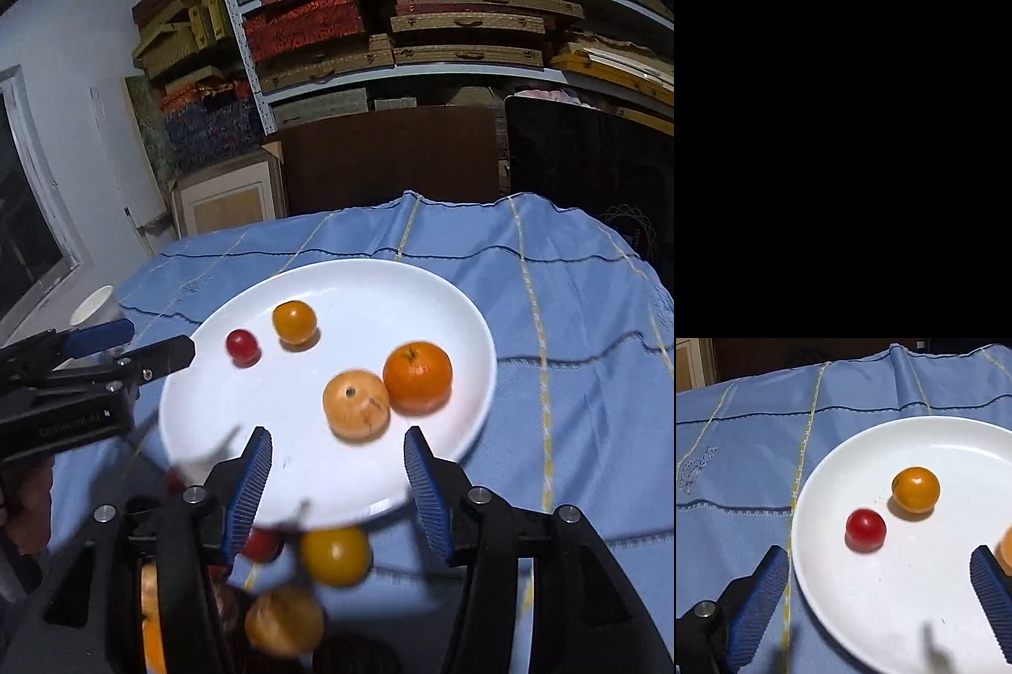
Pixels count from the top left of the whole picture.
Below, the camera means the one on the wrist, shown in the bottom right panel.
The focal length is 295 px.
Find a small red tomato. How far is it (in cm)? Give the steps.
Location: (864, 529)
Edge pixels: (863, 552), (867, 508)
Span in pixels = √((867 - 863)² + (552 - 508)²) = 44 px
Physical span ≈ 3.3 cm
Depth = focal length · physical span / span in pixels = 295 · 3.3 / 44 = 22.1 cm
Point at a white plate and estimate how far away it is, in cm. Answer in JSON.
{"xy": [931, 619], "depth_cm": 18.0}
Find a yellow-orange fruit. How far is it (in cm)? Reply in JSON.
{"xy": [915, 488], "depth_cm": 22.5}
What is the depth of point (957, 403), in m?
0.385
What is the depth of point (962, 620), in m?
0.178
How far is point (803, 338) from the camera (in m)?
1.039
